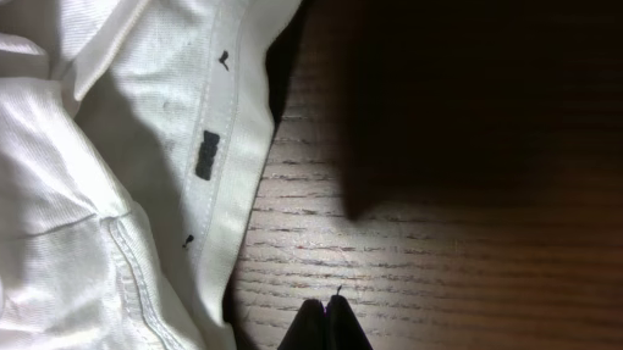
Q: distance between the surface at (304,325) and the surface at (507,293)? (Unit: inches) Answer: 3 inches
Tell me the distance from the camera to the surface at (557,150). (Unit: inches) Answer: 4 inches
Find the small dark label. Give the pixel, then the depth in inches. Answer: (208,155), 4 inches
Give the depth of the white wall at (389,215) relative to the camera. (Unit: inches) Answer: not in frame
